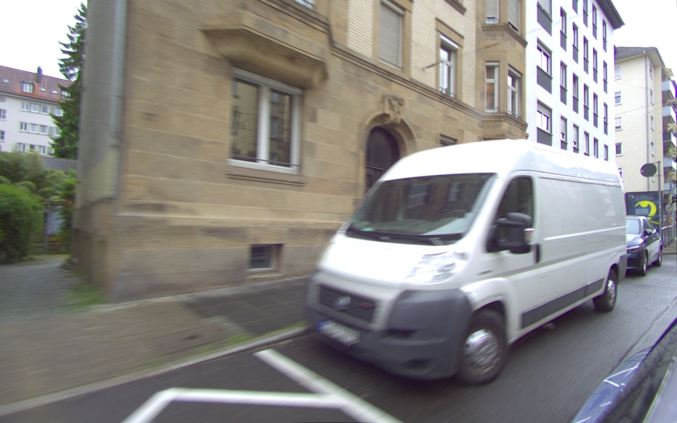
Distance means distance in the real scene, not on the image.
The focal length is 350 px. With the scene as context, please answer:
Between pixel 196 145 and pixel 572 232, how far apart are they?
5.93 metres

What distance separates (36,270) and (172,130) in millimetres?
11299

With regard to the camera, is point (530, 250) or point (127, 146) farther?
point (127, 146)

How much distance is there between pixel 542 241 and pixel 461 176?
112cm

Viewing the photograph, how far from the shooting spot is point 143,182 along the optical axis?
572 cm

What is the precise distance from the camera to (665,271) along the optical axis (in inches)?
375

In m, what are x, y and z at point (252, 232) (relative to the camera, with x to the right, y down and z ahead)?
(-1.60, 0.47, 6.86)

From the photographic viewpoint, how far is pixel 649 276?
8.69 m

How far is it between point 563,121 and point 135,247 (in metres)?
21.4

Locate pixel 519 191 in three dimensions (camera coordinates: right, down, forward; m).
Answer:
(2.19, -0.18, 4.13)

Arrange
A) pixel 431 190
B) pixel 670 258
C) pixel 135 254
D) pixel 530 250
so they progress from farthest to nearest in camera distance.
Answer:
pixel 670 258 → pixel 135 254 → pixel 431 190 → pixel 530 250

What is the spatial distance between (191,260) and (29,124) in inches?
2339

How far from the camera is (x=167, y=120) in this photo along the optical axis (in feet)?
19.5

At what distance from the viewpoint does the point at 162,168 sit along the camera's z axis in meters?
5.88

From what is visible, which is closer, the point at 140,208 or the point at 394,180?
the point at 394,180

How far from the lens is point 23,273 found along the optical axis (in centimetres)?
1200

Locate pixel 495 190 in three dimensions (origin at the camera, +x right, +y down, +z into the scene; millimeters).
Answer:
(1602, -166, 3459)

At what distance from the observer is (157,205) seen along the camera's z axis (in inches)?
229

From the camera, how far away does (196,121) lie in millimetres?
6274

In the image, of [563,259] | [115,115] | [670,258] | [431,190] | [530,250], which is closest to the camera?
[530,250]

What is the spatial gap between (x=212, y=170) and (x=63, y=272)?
8.55 meters

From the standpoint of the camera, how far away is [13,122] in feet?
156

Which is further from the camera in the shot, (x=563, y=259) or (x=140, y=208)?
(x=140, y=208)
